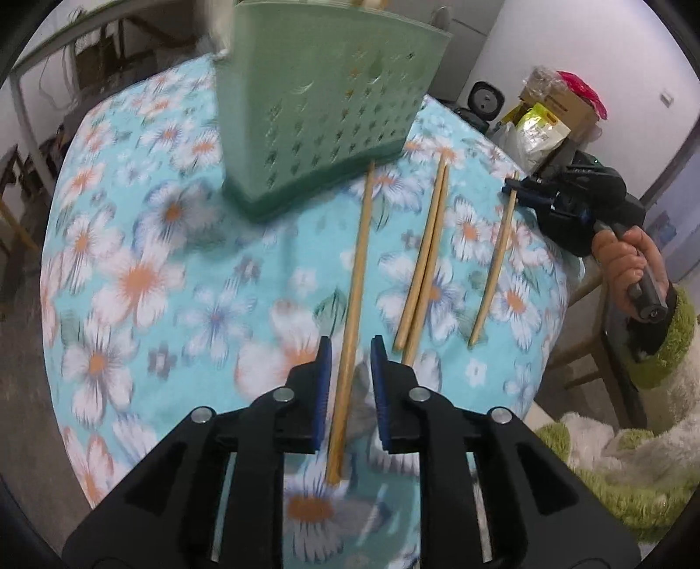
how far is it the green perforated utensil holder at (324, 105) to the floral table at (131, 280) 16.0 cm.
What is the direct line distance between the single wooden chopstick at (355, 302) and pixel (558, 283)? 22.6 cm.
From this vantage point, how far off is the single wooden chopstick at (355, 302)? 15.4 cm.
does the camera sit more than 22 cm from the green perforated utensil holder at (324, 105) No.
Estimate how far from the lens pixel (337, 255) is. 17.1 cm.
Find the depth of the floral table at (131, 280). 12.6 cm.
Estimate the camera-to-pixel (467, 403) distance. 13.5 cm.
